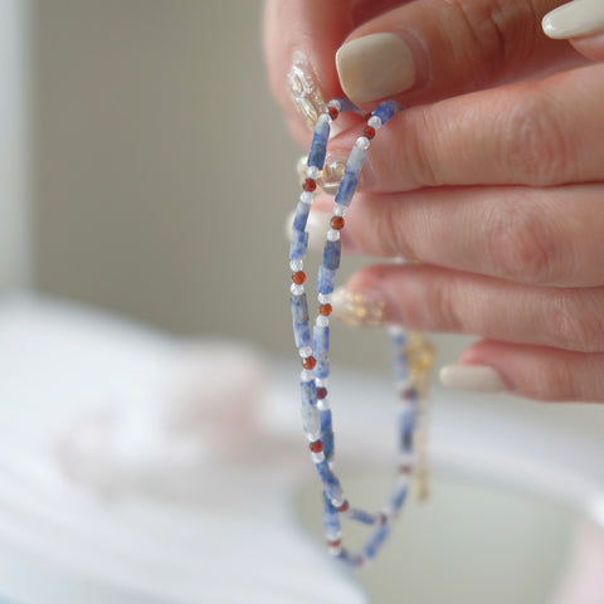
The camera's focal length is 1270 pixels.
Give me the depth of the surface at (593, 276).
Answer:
7.5 inches
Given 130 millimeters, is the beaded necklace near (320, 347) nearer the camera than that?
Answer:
No
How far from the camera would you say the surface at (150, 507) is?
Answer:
10.9 inches
